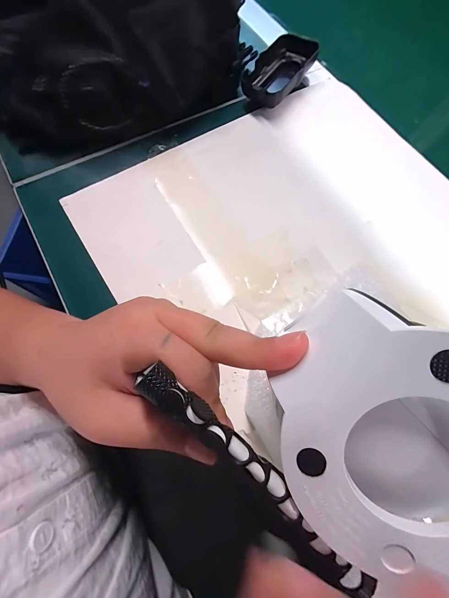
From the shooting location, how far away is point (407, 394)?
0.096 m

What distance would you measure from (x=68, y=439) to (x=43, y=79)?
1.074ft

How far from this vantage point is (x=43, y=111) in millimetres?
291

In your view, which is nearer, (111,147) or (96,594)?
(96,594)

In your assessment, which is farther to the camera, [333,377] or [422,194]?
[422,194]

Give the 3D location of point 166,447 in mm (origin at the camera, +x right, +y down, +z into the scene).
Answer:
(-26, 67, 128)

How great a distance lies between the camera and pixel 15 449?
166mm

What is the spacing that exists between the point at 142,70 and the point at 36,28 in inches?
4.41

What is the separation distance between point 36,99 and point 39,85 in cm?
1.3

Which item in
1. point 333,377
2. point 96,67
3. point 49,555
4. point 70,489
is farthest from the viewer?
point 96,67

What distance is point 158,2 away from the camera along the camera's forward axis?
0.278 m

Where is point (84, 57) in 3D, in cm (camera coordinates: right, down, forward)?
(-12.9, -22.3, 26.4)

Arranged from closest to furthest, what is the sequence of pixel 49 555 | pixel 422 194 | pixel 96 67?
1. pixel 49 555
2. pixel 96 67
3. pixel 422 194

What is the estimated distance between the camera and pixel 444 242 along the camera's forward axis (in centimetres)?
28.8

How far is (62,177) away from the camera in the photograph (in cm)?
28.8

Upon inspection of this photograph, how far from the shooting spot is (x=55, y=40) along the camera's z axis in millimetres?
266

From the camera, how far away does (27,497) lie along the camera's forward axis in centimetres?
15.0

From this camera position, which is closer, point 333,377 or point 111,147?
point 333,377

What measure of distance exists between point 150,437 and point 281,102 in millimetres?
356

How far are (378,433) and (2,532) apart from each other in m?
0.176

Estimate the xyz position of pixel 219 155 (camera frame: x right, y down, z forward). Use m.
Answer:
(-0.005, -0.158, 0.315)

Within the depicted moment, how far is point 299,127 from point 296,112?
0.017m

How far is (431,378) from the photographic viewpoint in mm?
94
